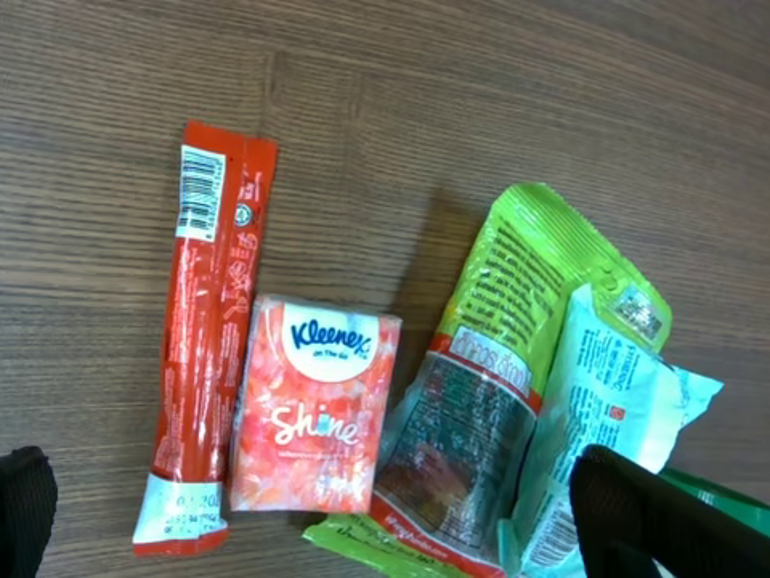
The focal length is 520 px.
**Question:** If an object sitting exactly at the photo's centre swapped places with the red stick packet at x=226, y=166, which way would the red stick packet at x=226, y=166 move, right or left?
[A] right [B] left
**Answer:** [A] right

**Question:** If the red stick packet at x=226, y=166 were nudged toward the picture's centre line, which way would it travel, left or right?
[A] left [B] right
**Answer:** [B] right

